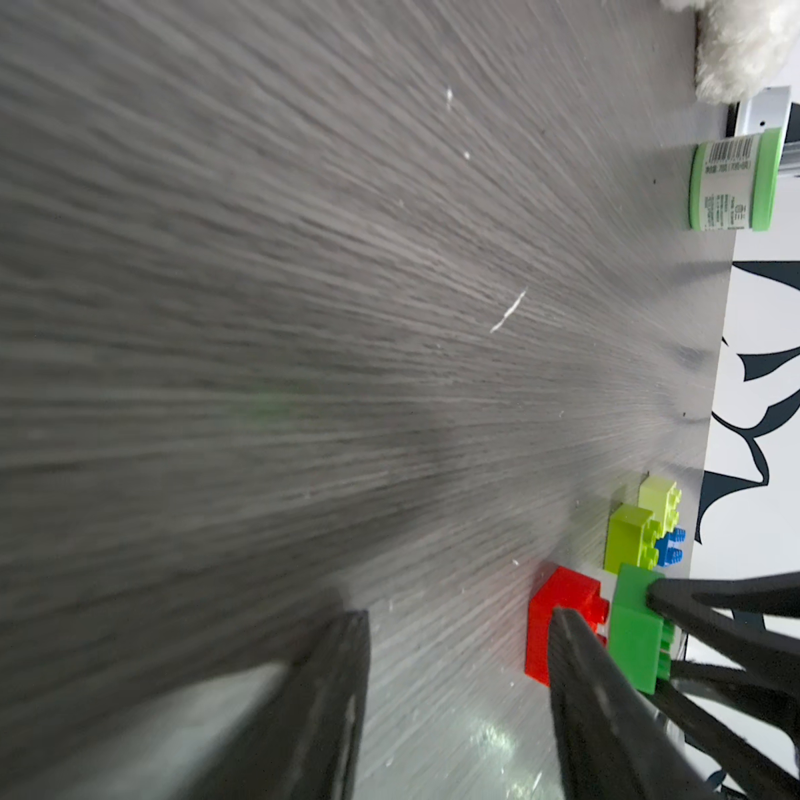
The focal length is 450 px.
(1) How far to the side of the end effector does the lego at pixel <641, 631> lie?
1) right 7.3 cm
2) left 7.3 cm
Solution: 1
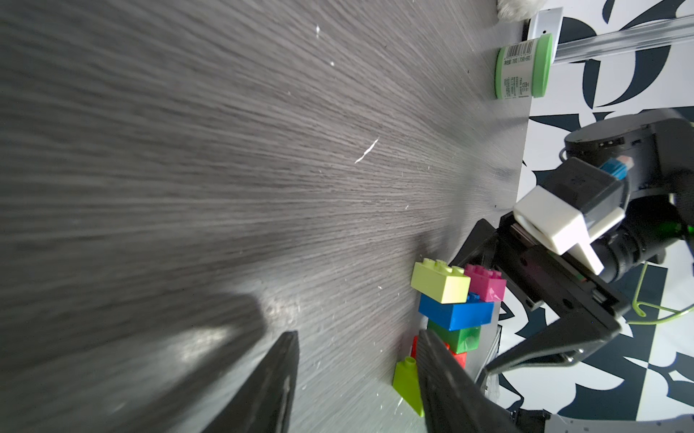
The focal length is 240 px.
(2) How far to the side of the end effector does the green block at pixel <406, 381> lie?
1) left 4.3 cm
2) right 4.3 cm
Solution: 2
